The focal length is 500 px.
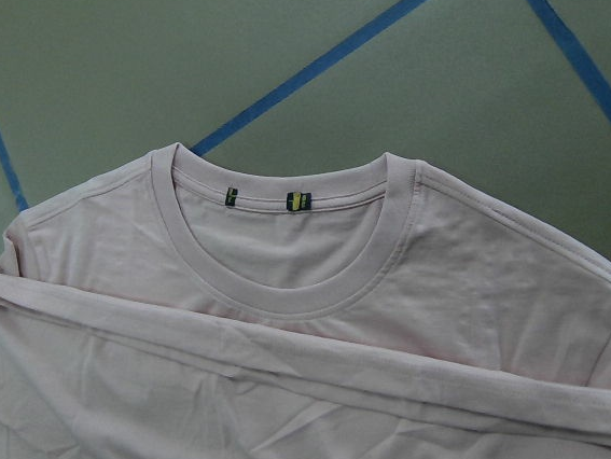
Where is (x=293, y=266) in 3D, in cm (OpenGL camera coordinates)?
(-0.8, -2.4, -32.2)

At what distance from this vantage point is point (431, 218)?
0.292 meters

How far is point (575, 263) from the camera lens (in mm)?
263

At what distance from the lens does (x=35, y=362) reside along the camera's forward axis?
0.392 meters

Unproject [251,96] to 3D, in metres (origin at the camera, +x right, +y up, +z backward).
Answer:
(-0.037, 0.091, -0.341)

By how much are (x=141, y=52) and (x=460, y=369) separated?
12.35 inches

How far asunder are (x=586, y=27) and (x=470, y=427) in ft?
0.761

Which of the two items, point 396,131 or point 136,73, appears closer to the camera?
point 396,131

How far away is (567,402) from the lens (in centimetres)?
25.8

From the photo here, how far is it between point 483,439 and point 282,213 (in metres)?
0.178

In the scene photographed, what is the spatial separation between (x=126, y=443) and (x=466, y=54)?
1.126 ft

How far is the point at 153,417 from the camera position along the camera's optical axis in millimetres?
349

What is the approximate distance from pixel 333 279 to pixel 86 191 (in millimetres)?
208

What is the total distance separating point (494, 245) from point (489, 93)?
89mm

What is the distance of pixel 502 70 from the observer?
284 millimetres

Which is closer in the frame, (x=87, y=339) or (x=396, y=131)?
(x=396, y=131)

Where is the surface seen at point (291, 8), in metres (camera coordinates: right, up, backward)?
(-0.009, 0.150, -0.335)

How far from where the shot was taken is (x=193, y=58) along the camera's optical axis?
359 millimetres

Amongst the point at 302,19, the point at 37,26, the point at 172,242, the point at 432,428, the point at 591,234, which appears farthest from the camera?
the point at 37,26

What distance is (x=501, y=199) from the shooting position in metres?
0.280

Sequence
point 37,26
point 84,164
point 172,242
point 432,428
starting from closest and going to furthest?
1. point 432,428
2. point 172,242
3. point 84,164
4. point 37,26

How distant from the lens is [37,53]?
417 mm

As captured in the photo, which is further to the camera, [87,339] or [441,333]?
[87,339]
